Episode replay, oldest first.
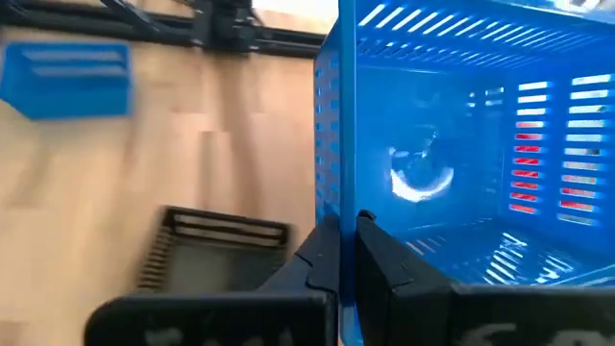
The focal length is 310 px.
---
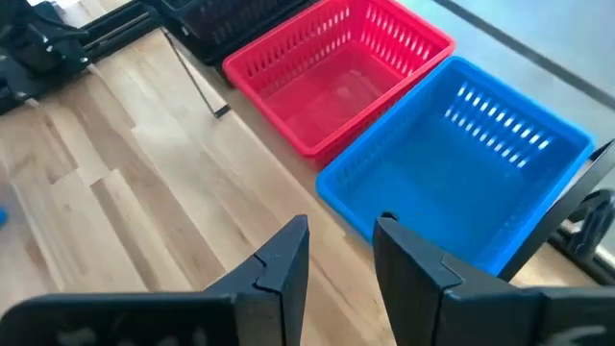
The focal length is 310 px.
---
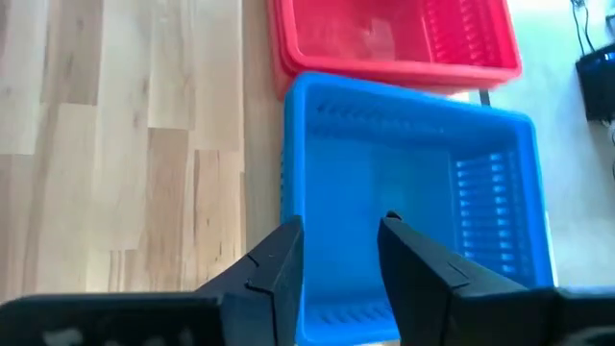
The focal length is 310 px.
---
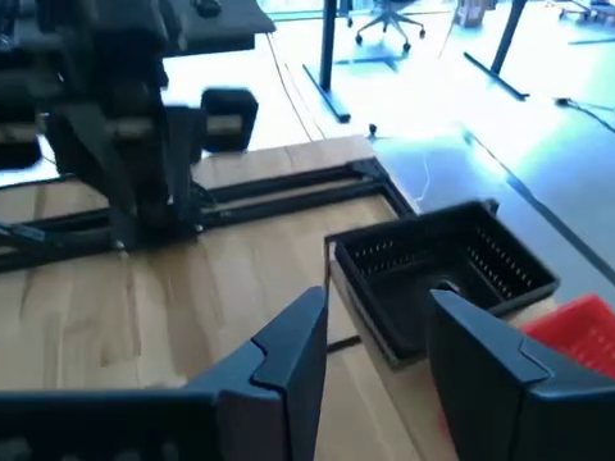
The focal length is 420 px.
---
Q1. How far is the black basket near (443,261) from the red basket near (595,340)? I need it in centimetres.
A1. 15 centimeters.

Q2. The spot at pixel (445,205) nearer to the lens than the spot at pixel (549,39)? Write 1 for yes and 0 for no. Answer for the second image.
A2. 1

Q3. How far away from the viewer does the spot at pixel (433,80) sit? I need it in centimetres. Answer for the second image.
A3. 24 centimeters.

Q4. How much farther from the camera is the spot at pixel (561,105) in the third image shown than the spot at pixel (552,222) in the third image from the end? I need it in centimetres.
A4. 183 centimeters.

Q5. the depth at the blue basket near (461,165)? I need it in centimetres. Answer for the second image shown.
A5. 27 centimeters.

